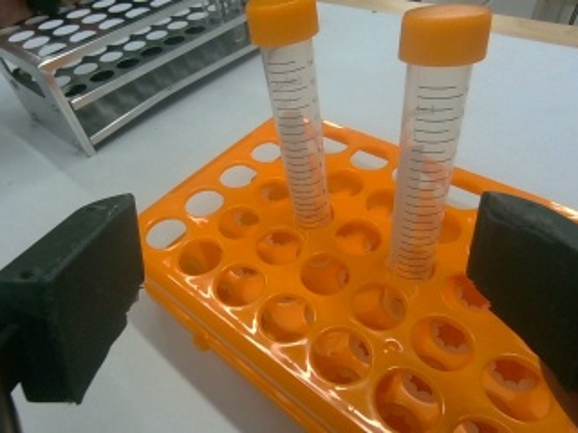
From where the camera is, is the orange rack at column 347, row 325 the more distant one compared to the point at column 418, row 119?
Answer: Yes.
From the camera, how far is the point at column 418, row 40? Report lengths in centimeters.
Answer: That's 9.6 centimeters.
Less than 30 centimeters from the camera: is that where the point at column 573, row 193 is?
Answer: Yes.
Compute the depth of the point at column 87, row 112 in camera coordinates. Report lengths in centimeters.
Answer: It's roughly 28.2 centimeters from the lens.
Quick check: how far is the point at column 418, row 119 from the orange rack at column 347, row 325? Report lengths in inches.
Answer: ~2.7 inches
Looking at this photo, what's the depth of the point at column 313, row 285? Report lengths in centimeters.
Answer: The point at column 313, row 285 sits about 14.7 centimeters away.
